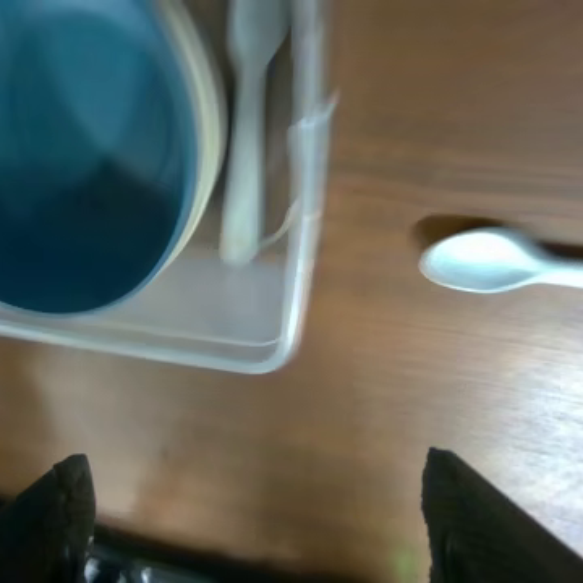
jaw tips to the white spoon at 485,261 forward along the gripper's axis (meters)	0.187
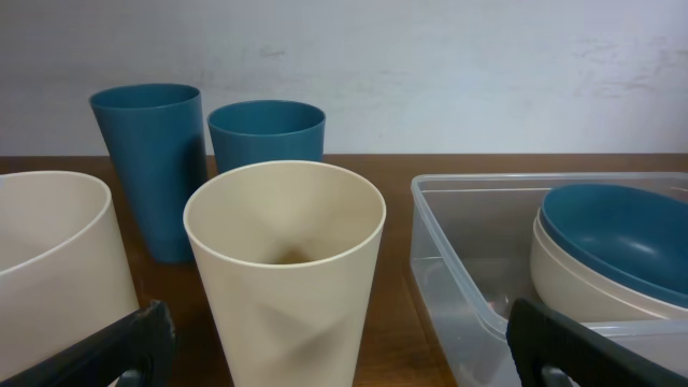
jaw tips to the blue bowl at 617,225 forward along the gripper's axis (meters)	0.239
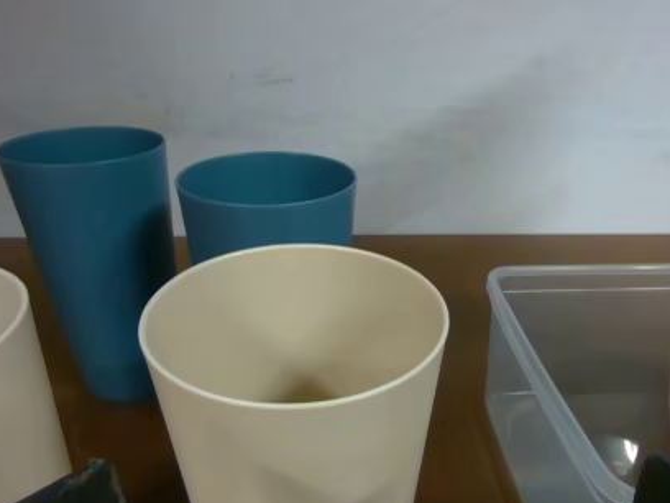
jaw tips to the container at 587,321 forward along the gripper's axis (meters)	0.245
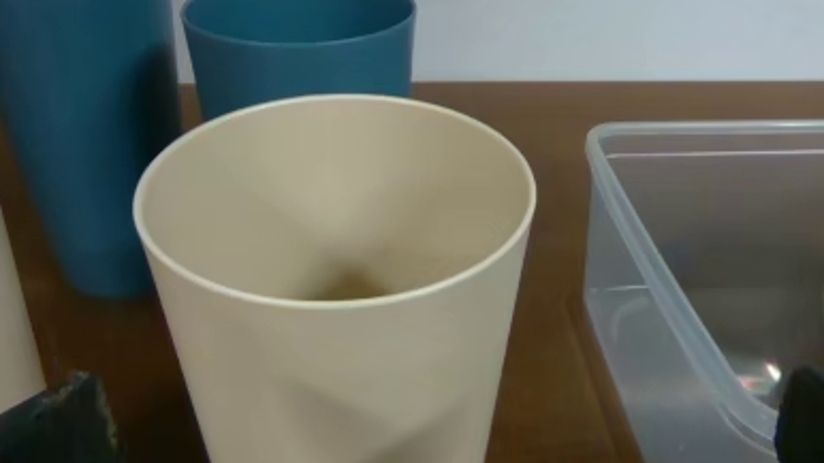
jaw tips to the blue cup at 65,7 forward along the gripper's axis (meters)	0.207
